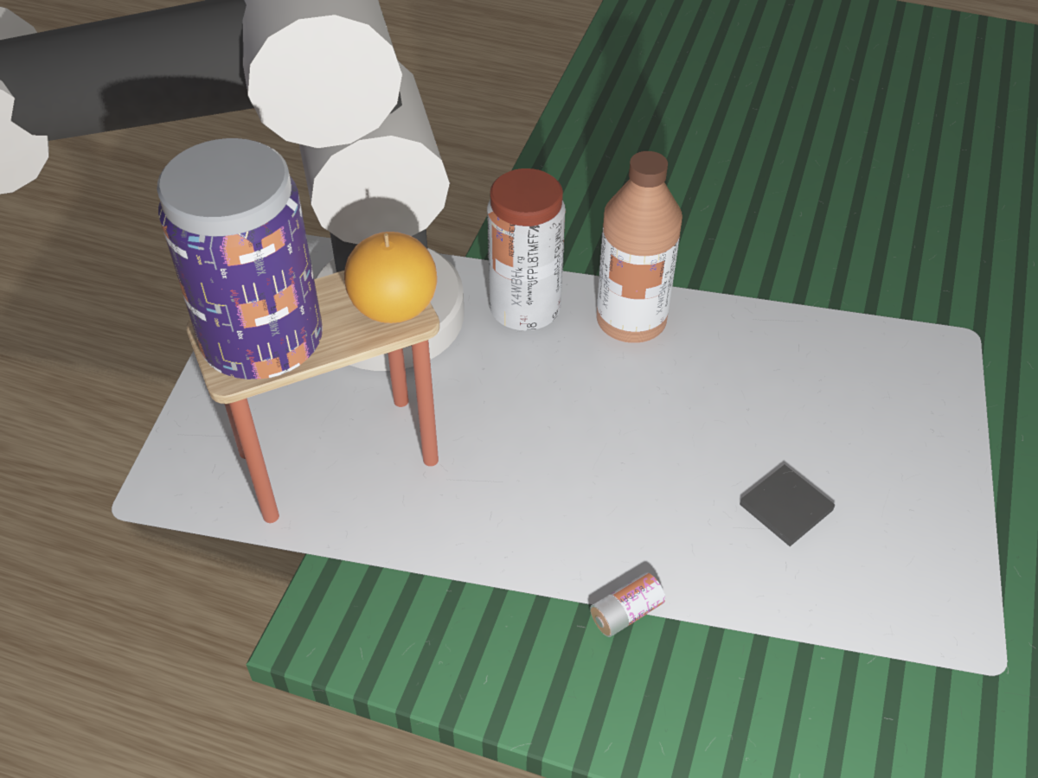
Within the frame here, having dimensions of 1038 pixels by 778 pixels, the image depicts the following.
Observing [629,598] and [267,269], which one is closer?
[267,269]

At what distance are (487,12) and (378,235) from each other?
198.0 cm

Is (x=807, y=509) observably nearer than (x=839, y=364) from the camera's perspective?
Yes

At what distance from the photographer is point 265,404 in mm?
978

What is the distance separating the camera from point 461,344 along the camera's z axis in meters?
1.024

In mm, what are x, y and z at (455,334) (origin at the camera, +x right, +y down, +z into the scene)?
(-57, -48, 1020)

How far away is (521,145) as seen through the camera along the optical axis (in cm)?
230.7

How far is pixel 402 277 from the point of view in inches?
30.64

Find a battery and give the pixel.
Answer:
[627,604]

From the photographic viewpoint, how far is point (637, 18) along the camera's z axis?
1.370 meters

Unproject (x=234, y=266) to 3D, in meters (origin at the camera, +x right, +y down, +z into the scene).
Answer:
(-0.174, -0.075, 0.699)

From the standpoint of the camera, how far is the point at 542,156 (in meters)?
1.198

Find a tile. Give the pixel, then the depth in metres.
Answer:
(787, 505), 0.902 metres

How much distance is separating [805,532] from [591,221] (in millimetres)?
397

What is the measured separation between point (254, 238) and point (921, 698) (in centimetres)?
55.3

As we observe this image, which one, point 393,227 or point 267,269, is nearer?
point 267,269

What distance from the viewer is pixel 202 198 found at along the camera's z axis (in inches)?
27.01

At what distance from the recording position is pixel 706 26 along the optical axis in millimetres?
1360

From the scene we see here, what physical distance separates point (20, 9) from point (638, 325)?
220.1 cm
